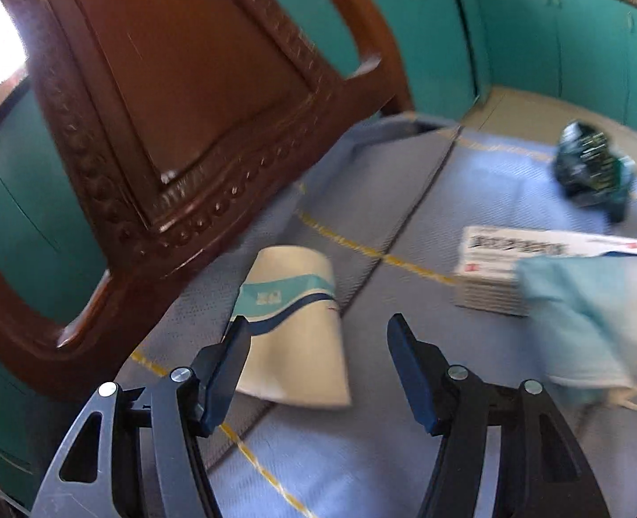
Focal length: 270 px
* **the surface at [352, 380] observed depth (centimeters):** 14.2
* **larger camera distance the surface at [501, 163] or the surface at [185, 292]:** surface at [501, 163]
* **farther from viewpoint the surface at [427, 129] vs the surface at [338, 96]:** surface at [427, 129]
